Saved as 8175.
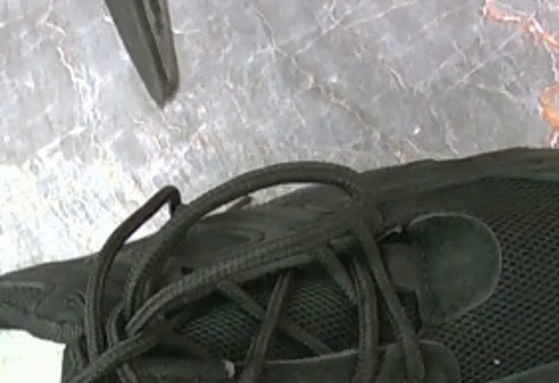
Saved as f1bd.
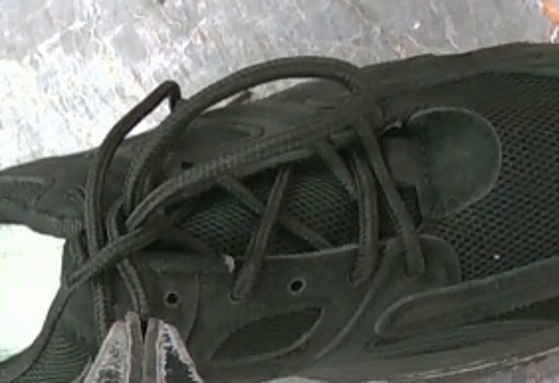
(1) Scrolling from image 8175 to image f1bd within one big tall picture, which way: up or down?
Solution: Down.
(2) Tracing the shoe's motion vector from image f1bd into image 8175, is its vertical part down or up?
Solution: Down.
